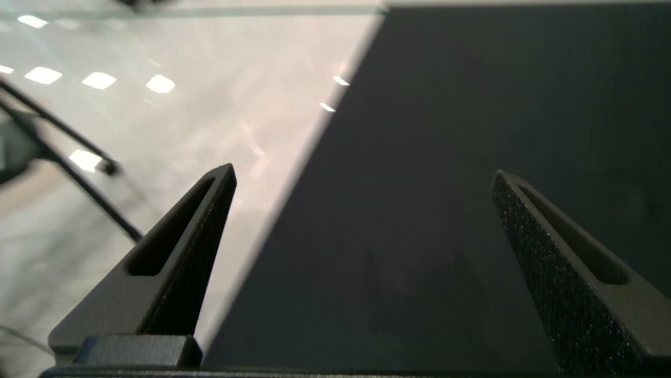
- depth of the spot at pixel (482, 255)
- 37.7 centimetres
- Need depth of the black tabletop at (440, 210) from the camera.
- 42.1 centimetres
- Give me the direct distance from the black tabletop at (440, 210) to the spot at pixel (375, 309).
- 14.5 centimetres
